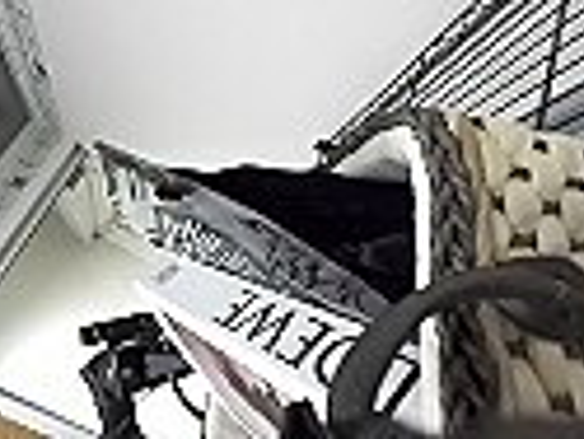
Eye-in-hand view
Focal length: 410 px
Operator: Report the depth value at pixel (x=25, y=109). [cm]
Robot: 137.0
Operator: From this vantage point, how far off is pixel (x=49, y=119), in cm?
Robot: 140.9
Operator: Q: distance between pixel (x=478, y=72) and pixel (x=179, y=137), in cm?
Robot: 82.7
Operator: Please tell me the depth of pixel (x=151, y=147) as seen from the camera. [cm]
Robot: 131.6
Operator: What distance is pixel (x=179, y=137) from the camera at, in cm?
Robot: 119.1
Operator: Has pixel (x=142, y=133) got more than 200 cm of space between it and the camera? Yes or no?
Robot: No.
